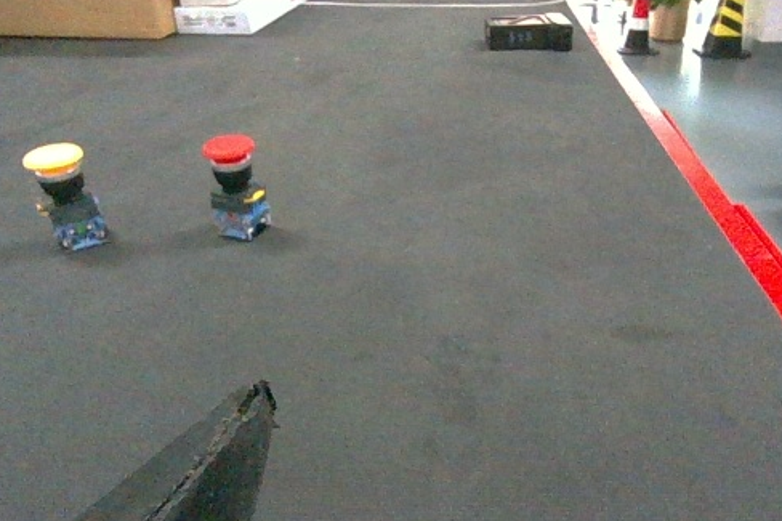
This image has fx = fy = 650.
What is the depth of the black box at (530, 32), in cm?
108.6
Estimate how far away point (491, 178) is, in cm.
65.3
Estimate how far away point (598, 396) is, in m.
0.382
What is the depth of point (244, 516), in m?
0.090
